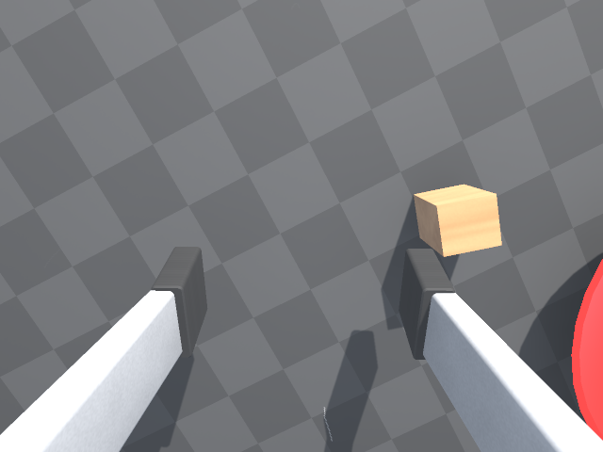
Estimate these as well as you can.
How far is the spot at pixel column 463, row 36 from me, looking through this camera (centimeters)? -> 16.6 cm
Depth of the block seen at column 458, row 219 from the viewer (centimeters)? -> 15.2 cm
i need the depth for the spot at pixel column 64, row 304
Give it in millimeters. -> 183 mm
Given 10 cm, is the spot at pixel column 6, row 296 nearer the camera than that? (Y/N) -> N
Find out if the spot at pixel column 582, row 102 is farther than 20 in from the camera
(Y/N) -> N
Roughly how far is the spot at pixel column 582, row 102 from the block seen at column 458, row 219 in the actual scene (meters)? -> 0.075 m
